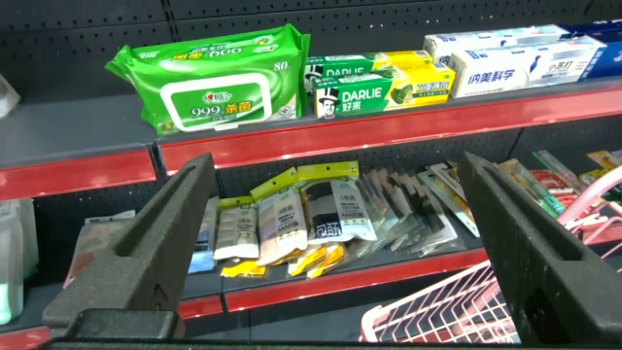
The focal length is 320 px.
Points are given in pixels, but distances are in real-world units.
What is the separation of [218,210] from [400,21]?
61.9 cm

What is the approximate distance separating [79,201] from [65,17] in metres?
0.47

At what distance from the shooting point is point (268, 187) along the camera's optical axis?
0.88 metres

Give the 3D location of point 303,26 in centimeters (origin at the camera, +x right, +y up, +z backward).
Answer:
(-1.7, 28.6, -61.8)

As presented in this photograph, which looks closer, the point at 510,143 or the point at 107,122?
the point at 107,122

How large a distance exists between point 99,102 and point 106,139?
10.5cm

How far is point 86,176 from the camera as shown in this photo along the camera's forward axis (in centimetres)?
39.2

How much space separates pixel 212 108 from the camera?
37.2cm

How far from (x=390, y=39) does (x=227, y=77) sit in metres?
0.43

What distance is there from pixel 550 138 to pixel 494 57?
2.727 ft

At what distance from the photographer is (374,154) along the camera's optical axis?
0.95 metres

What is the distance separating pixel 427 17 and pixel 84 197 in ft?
3.01

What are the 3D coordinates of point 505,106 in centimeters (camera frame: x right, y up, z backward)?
(29.9, 10.4, -49.2)

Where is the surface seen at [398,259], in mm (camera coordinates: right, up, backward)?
(248, -246, -915)

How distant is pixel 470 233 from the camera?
99.5cm

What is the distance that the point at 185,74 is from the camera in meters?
0.34

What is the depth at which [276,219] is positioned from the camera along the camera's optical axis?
2.686 ft

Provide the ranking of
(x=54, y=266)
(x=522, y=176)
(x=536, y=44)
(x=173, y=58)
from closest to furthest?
(x=173, y=58)
(x=536, y=44)
(x=54, y=266)
(x=522, y=176)

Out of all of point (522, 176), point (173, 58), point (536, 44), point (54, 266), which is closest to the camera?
point (173, 58)

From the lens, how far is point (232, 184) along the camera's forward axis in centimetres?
88.1

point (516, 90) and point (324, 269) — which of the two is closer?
point (516, 90)

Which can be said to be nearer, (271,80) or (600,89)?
(271,80)

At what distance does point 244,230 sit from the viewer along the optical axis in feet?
2.62
